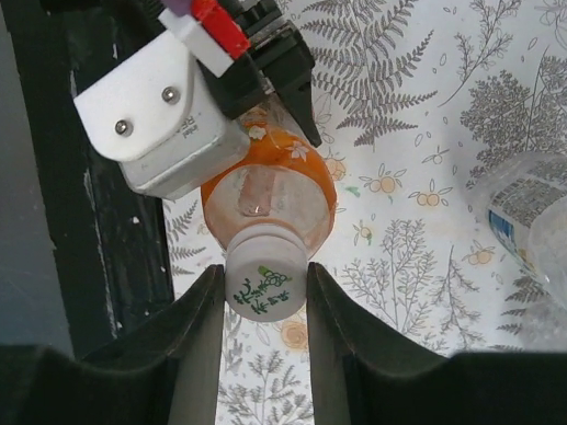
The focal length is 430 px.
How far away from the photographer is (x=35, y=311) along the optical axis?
17.40 inches

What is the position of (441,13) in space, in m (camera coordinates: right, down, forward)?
(0.113, -0.143, 0.312)

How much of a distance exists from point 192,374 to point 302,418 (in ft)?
1.24

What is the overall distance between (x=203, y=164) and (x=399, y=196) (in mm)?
232

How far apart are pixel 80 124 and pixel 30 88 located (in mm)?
59

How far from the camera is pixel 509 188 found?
256mm

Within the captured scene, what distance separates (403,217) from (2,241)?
39.4 centimetres

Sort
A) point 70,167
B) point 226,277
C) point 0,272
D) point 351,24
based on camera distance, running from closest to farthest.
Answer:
1. point 226,277
2. point 351,24
3. point 70,167
4. point 0,272

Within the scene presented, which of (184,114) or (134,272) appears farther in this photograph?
(134,272)

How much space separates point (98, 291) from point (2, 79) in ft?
0.72

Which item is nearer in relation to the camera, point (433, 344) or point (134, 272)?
point (433, 344)

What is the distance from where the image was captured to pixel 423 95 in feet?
1.07

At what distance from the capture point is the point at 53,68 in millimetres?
379

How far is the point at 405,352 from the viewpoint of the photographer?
75 mm

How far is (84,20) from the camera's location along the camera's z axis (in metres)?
0.36

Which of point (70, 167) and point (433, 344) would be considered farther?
point (70, 167)

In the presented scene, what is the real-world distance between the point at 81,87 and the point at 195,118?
0.29 meters

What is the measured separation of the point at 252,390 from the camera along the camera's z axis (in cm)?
41.0

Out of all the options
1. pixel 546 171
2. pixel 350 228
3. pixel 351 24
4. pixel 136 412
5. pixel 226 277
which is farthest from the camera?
pixel 350 228

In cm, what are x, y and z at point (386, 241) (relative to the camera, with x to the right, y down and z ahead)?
(8.4, 2.4, 35.5)

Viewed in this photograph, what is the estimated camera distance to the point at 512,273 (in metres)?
0.34

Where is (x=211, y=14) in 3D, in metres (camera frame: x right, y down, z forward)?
(-0.019, -0.052, 0.113)

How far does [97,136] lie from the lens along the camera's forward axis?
0.479 feet
